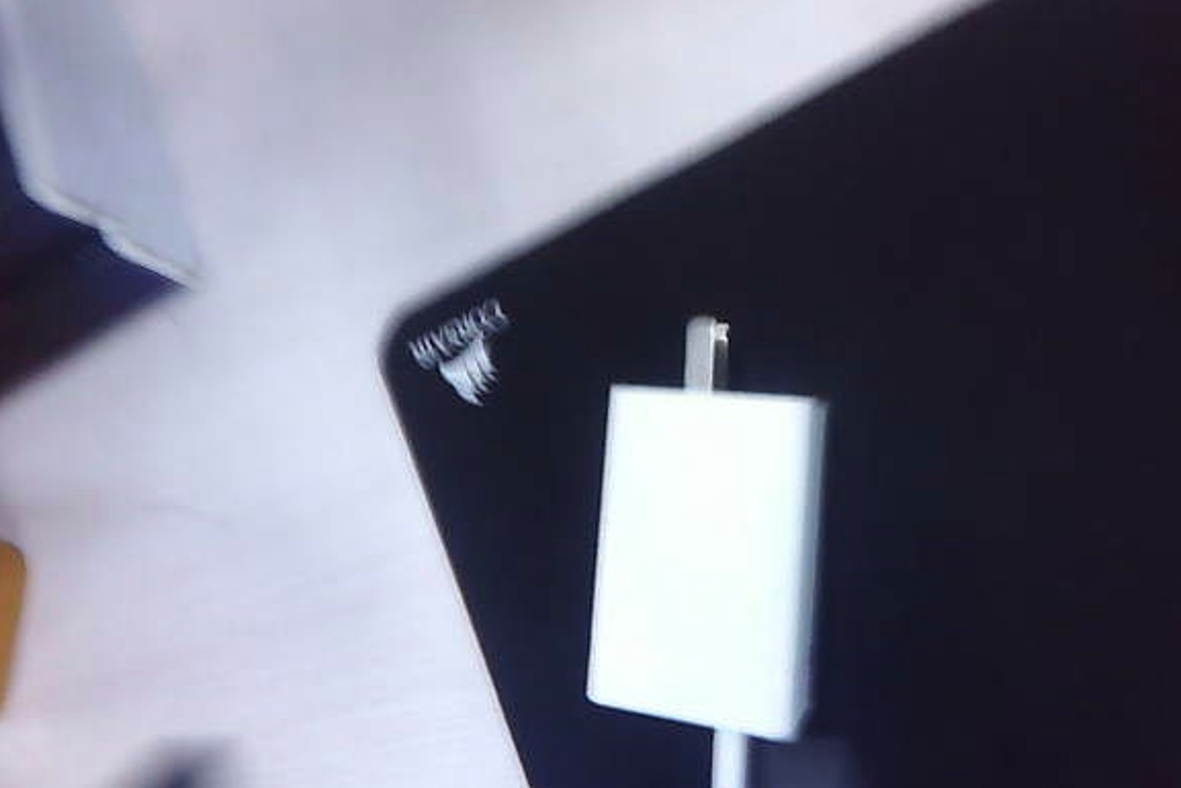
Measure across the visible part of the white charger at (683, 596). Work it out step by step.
Physical span ≈ 4.6 cm
Endpoints: (596, 590), (811, 606)
Apparent span = √((811 - 596)² + (606 - 590)²) = 216 px
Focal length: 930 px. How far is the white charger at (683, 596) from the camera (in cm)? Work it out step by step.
Distance from the camera = focal length × physical span / apparent span = 930 × 4.6 / 216 = 19.8 cm
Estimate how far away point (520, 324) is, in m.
0.26
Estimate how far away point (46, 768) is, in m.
0.31
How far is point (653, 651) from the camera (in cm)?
20.1
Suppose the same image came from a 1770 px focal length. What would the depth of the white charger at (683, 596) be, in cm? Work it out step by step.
Distance from the camera = focal length × physical span / apparent span = 1770 × 4.6 / 216 = 37.7 cm
